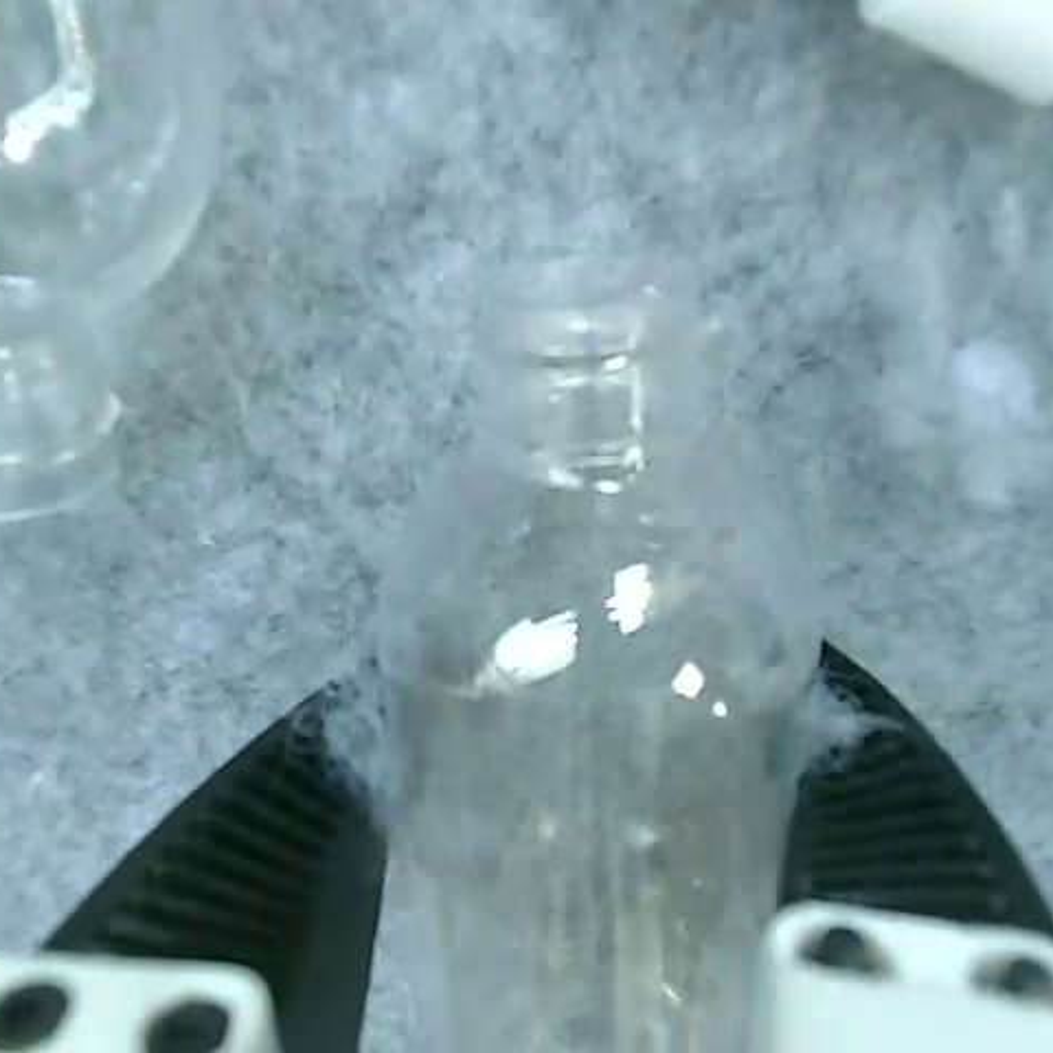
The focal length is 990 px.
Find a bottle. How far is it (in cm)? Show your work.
Position in the image: (599, 641)
Opposite edges: (380, 655), (814, 655)
Size in the image = 814 − 380 = 434 px
Physical size ≈ 5.2 cm
Distance = focal length × physical size ÷ size in the image = 990 × 5.2 ÷ 434 = 11.9 cm
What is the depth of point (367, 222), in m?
0.10
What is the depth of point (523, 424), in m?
0.11
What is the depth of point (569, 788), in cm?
12.1
